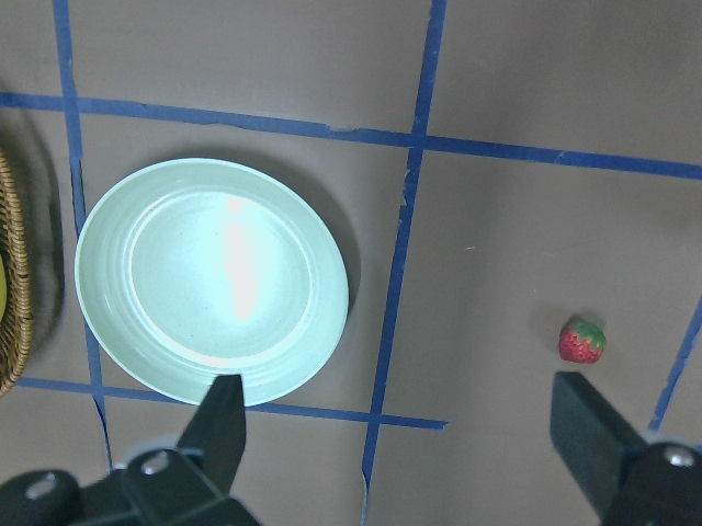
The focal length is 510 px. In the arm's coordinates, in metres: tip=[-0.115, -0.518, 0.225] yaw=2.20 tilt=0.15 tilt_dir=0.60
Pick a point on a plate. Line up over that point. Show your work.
Plate: at (211, 274)
Where the gripper would land: (382, 206)
Error right in the image ~ -0.128 m
Error up in the image ~ -0.049 m
Image right, in the arm's axes = (cos(yaw), sin(yaw)) = (cos(2.20), sin(2.20)) = (-0.589, 0.808)
Image up, in the arm's axes = (-sin(yaw), cos(yaw)) = (-0.808, -0.589)
Move = error right * image right + error up * image up = -0.128 * (-0.589, 0.808) + (-0.049) * (-0.808, -0.589) = (0.115, -0.075) m
New position = tip + move = (-0.115, -0.518) + (0.115, -0.075) = (0.000, -0.593) m
Distance to move = sqrt(0.115**2 + (-0.075)**2) = 0.137 m
Lined up before the move (within 0.02 m)? 0.137 >= 0.02, so no
